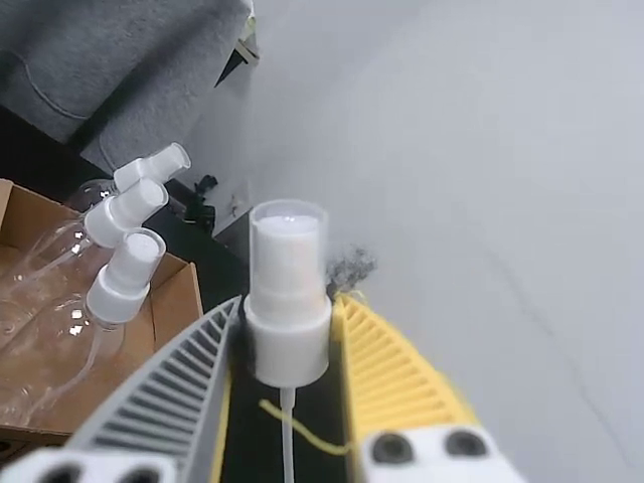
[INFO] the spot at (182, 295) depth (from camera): 37.7 cm
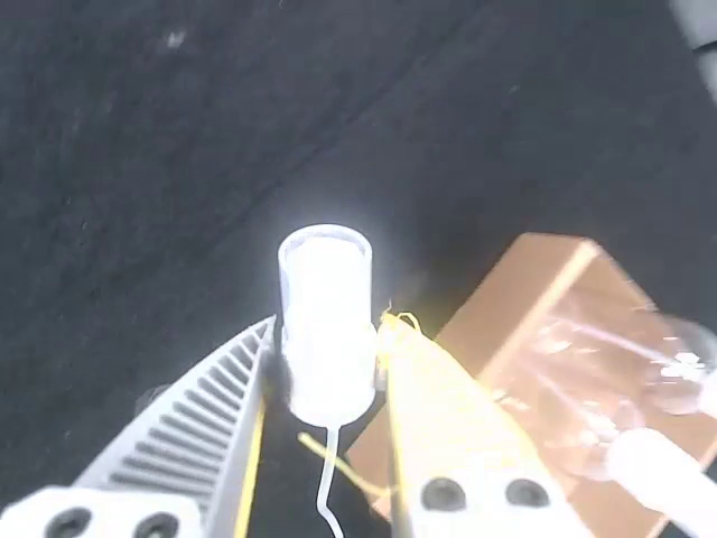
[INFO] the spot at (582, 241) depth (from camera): 23.2 cm
